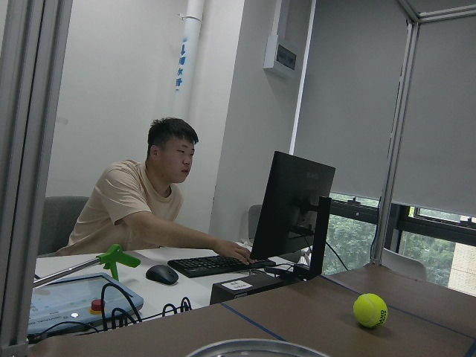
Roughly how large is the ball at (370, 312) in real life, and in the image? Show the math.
Physical size ≈ 6.7 cm
Edges: (370, 293), (370, 327)
Size in pixels = 327 − 293 = 34 px
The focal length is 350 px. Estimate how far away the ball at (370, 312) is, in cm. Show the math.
Depth = focal length × physical size / size in pixels = 350 × 6.7 / 34 = 69.0 cm
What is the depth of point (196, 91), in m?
2.530
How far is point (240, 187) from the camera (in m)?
2.542
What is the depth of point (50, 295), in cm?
79.1
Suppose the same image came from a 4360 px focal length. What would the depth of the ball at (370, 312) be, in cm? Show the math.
Depth = focal length × physical size / size in pixels = 4360 × 6.7 / 34 = 859.2 cm
